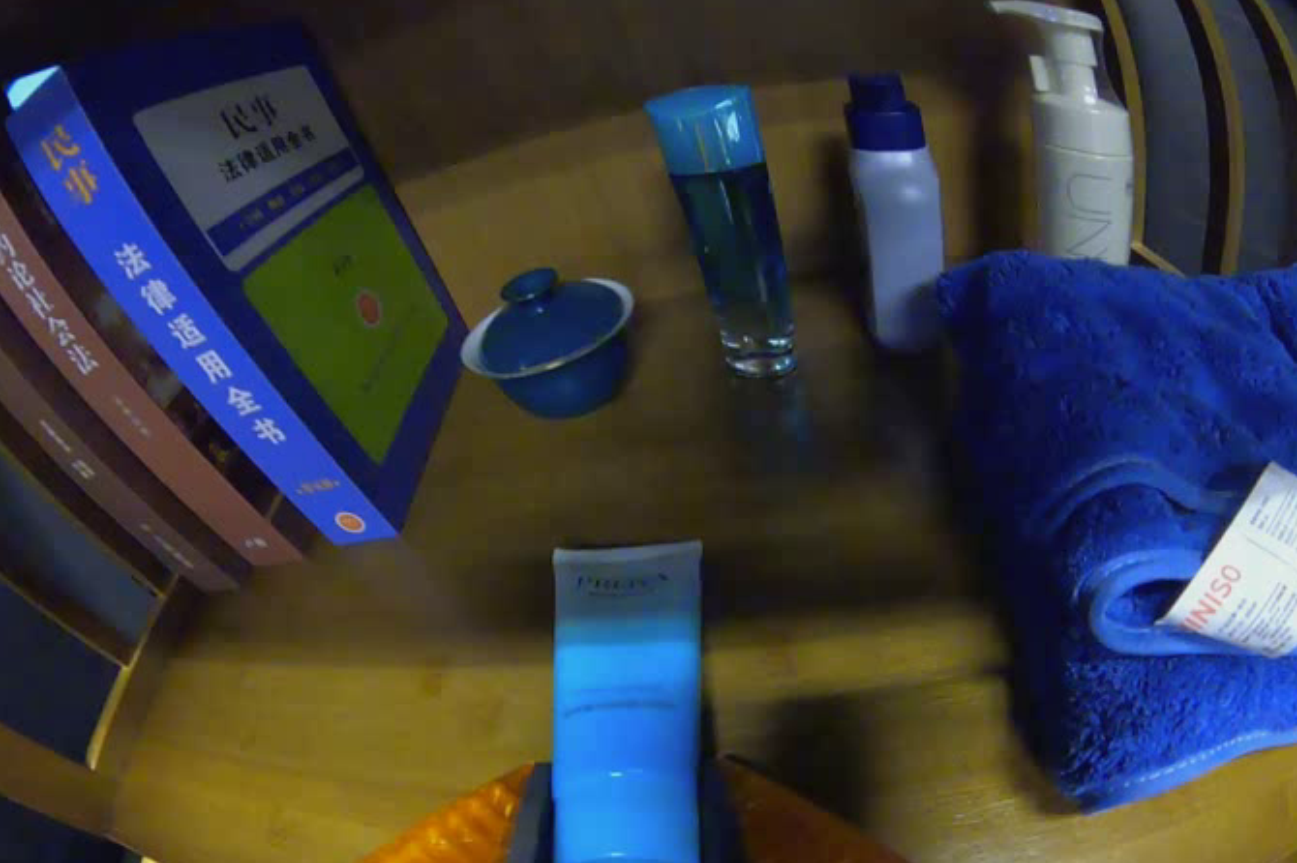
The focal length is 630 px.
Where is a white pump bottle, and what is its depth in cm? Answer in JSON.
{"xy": [1077, 132], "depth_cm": 14.5}
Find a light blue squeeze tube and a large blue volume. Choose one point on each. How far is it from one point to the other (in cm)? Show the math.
Light blue squeeze tube: pixel (626, 716), depth ~ 14.0 cm
Large blue volume: pixel (244, 275), depth ~ 17.8 cm
Difference across the image ~ 20.1 cm
Depth difference = 17.8 - 14.0 = 3.8 cm
Total distance = sqrt(difference across the image**2 + depth difference**2) = sqrt(20.1**2 + 3.8**2) = 20.5 cm
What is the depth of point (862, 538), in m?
0.191
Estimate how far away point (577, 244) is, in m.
0.302
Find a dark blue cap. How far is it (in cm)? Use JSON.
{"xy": [887, 128], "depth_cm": 16.7}
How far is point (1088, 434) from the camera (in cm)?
10.2
